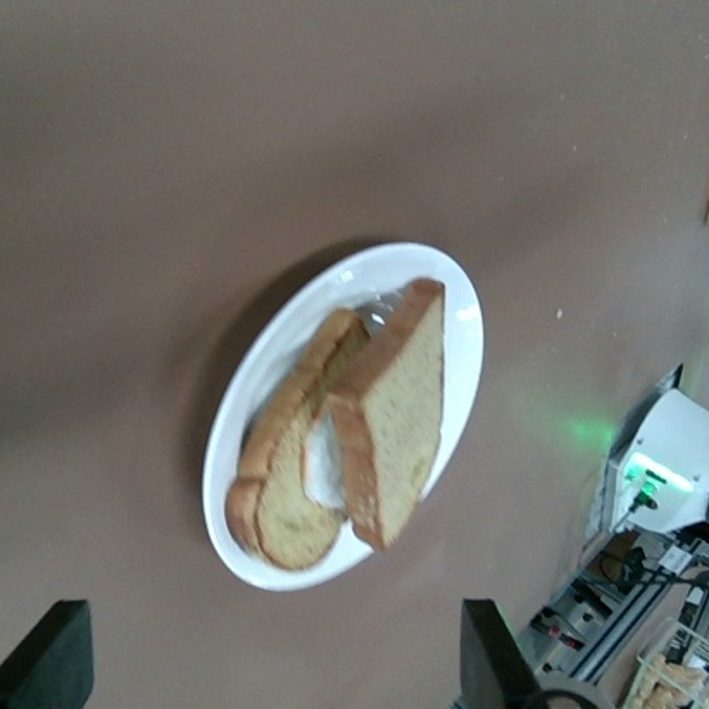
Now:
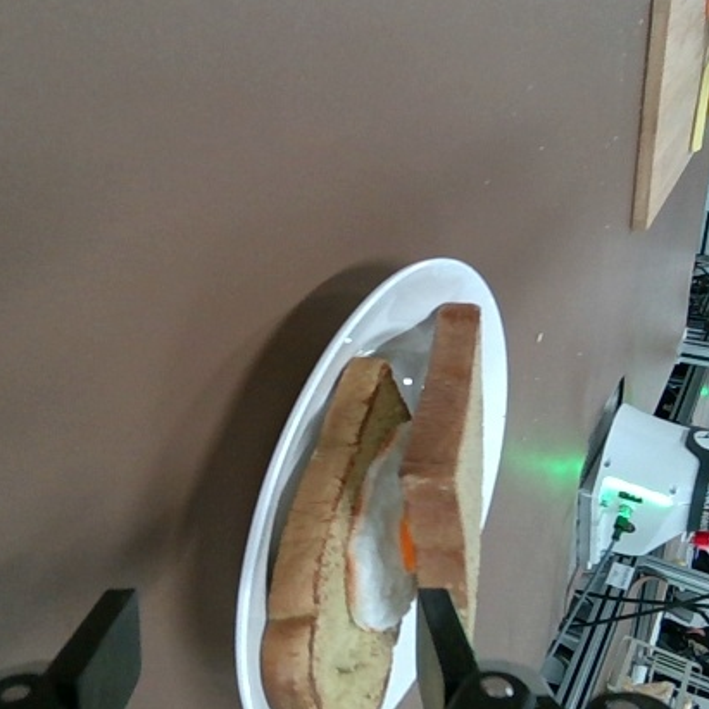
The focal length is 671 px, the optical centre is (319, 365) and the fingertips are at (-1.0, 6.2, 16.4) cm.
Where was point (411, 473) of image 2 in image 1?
[333, 393]
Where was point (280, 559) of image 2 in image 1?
[252, 437]
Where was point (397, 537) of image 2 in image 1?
[337, 440]
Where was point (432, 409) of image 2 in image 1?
[368, 354]
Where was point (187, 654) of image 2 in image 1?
[183, 488]
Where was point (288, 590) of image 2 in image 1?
[252, 458]
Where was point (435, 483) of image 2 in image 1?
[346, 402]
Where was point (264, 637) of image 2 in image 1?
[233, 486]
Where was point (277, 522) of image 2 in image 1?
[256, 414]
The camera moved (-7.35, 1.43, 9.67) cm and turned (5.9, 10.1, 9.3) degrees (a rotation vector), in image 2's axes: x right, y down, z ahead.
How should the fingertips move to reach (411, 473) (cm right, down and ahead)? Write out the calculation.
Same point in image 1: (333, 393)
Lens distortion: small
With the camera's turn undone = (333, 393) rotated by (-5.9, -10.1, -9.3) degrees = (224, 470)
Parallax in x = 224 - 411 = -187 px
Pixels from centre = 224 - 319 = -95 px
Depth = (focal length * move right - pixels from centre * move ahead) / parallax = (671 * (-7.35) - (-95) * 9.67) / (-187) = (-4931.85 - (-918.65)) / (-187) = -4013.2 / (-187) = 21.5 cm
Right of the camera = (x - centre x) * depth / focal length = (411 - 319) * 21.5 / 671 = 2.9 cm
Down from the camera = (y - centre y) * depth / focal length = (473 - 365) * 21.5 / 671 = 3.5 cm
Offset = (right, down, depth) - fingertips = (2.9, 3.5, 21.5) - (-1.0, 6.2, 16.4) = (3.9, -2.7, 5.1) cm
Between the fingers? no
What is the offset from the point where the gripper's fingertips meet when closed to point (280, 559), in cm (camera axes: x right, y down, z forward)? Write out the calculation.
Same point in image 1: (252, 437)
Lens distortion: small
With the camera's turn undone = (252, 437) rotated by (-5.9, -10.1, -9.3) degrees = (146, 532)
Parallax in x = 146 - 280 = -134 px
Pixels from centre = 146 - 319 = -173 px
Depth = (focal length * move right - pixels from centre * move ahead) / parallax = (671 * (-7.35) - (-173) * 9.67) / (-134) = (-4931.85 - (-1672.91)) / (-134) = -3258.94 / (-134) = 24.3 cm
Right of the camera = (x - centre x) * depth / focal length = (280 - 319) * 24.3 / 671 = -1.4 cm
Down from the camera = (y - centre y) * depth / focal length = (559 - 365) * 24.3 / 671 = 7.0 cm
Offset = (right, down, depth) - fingertips = (-1.4, 7.0, 24.3) - (-1.0, 6.2, 16.4) = (-0.4, 0.8, 7.9) cm
Between the fingers? no
